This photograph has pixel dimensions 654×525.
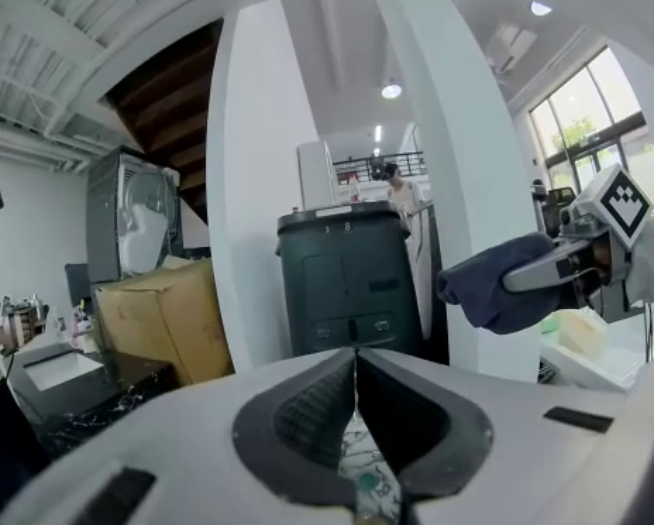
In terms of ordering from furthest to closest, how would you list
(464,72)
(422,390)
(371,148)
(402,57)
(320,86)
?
(371,148)
(320,86)
(402,57)
(464,72)
(422,390)

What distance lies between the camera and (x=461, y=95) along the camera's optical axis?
0.398 metres

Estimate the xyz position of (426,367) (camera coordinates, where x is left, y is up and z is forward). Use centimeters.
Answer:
(-4.1, -4.6, 8.1)

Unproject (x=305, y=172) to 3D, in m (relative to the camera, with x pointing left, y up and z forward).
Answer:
(0.213, 0.821, 1.860)

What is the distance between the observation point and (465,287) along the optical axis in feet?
0.684

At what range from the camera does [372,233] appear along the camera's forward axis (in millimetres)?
787

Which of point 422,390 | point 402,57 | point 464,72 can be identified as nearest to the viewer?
point 422,390

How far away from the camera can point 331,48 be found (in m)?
2.946

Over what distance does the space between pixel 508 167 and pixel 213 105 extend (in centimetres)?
115.6

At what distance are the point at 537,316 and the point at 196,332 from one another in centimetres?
92.2

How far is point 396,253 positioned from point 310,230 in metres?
0.346

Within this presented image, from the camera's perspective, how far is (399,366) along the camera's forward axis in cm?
8.5

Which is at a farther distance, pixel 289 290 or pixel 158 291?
pixel 289 290

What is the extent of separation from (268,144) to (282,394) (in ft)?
4.680

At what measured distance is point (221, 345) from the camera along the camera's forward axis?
0.829 metres

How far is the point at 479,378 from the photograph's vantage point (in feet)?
0.215

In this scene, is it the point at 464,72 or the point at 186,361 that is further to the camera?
the point at 186,361

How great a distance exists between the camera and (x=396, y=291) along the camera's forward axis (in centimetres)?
78.9

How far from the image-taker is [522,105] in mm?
3435

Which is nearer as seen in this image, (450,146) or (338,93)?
(450,146)

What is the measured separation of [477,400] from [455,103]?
641mm

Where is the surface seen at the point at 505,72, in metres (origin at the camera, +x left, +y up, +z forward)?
(-4.063, 4.426, 2.801)

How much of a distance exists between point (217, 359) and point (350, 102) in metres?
5.629
